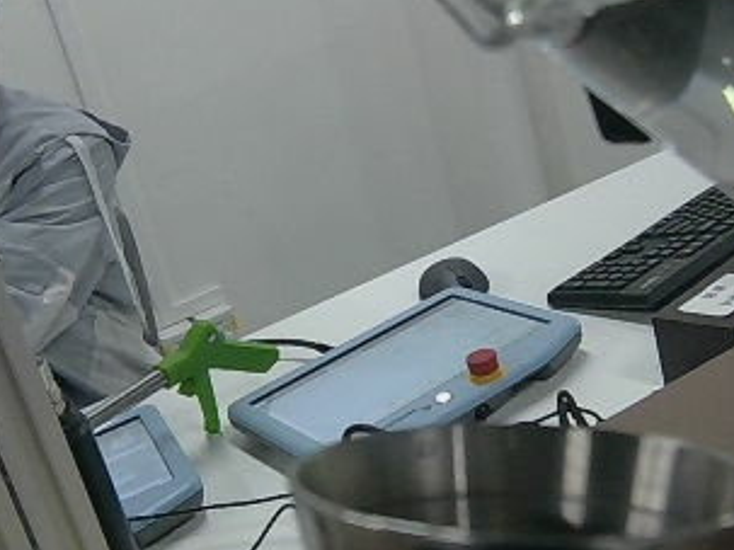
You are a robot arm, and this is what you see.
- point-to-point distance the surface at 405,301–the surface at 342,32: 1.56 m.
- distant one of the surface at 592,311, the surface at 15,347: The surface at 592,311.
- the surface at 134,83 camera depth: 2.52 m.
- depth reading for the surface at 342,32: 2.75 m.
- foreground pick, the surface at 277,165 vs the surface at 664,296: The surface at 664,296.
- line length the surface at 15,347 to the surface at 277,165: 2.22 m.
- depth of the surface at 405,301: 1.31 m.
